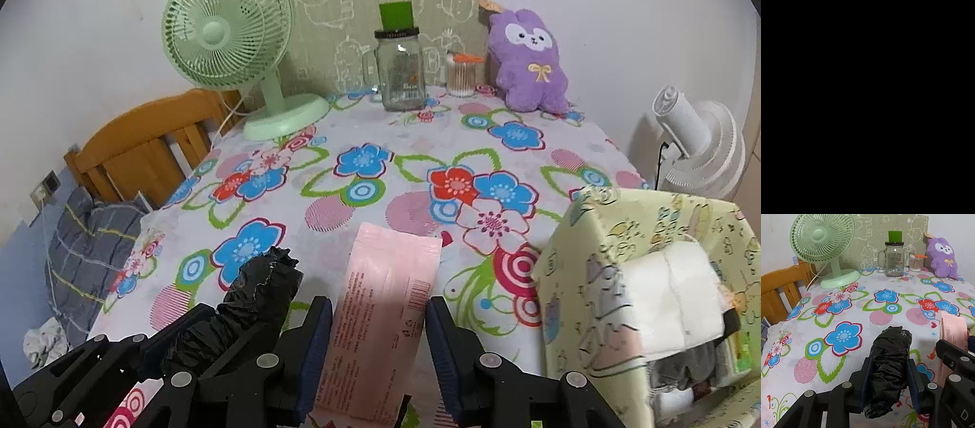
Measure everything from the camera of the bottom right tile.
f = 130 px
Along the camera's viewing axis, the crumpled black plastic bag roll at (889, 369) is 9.4 cm out.
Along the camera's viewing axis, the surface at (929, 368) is 18.0 cm out.
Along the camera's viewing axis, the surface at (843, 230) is 31.1 cm out.
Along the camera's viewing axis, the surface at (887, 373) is 9.1 cm out.
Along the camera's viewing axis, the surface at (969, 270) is 54.7 cm out.
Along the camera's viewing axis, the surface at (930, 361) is 18.9 cm out.
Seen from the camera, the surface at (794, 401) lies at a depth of 16.0 cm.
